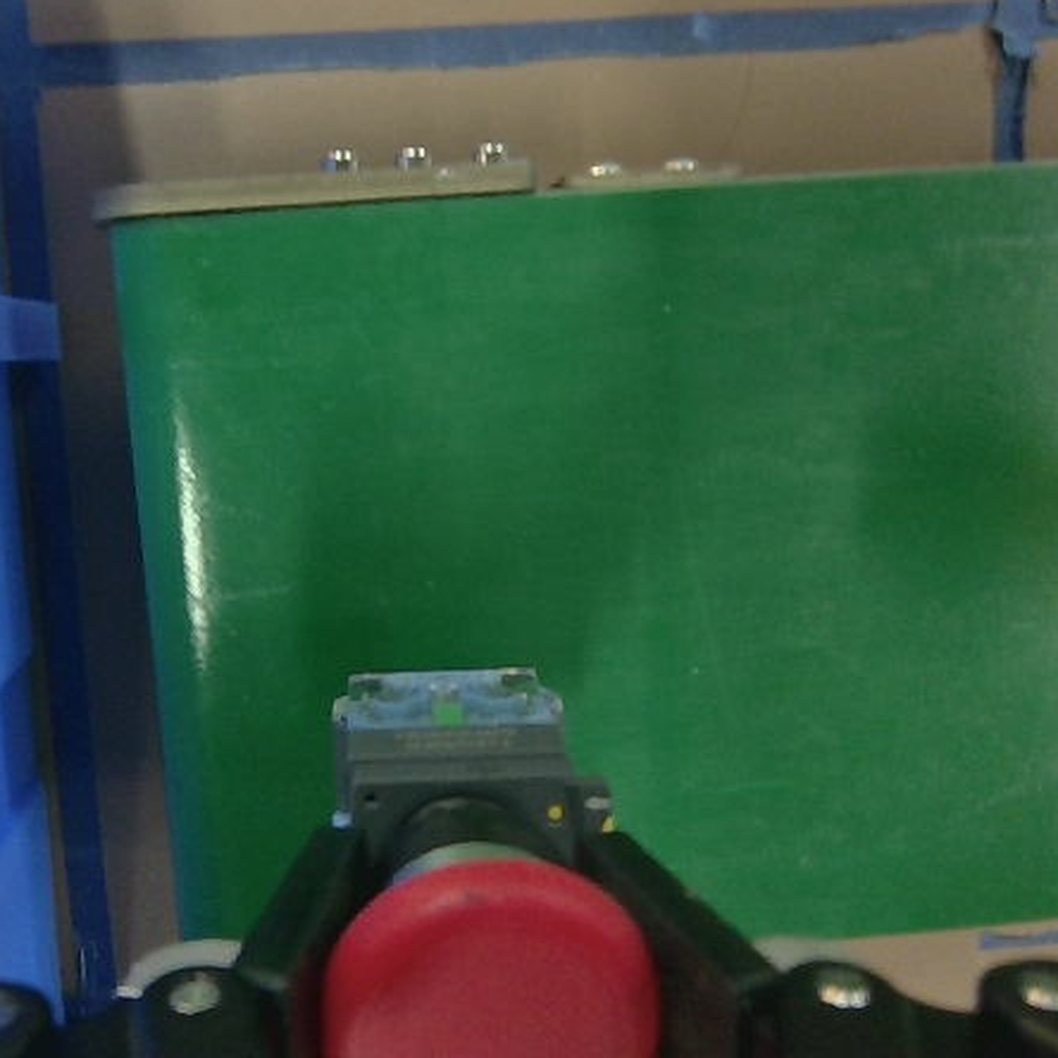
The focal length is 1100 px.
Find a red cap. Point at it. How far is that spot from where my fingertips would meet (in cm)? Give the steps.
Where the fingertips would meet: at (466, 886), depth ≈ 16.0 cm
Red cap: at (494, 963), depth ≈ 11.8 cm
Forward = object depth − fingertip depth = 11.8 − 16.0 = -4.2 cm
Right of the fingertips ≈ 0.0 cm
Down from the fingertips ≈ -0.7 cm
Total distance = √(forward² + right² + down²) = √((-4.2)² + 0.0² + (-0.7)²) = 4.3 cm
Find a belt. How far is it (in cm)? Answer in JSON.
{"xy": [685, 513], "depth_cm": 21.1}
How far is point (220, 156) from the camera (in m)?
0.266
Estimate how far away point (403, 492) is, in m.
0.208
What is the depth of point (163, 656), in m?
0.213
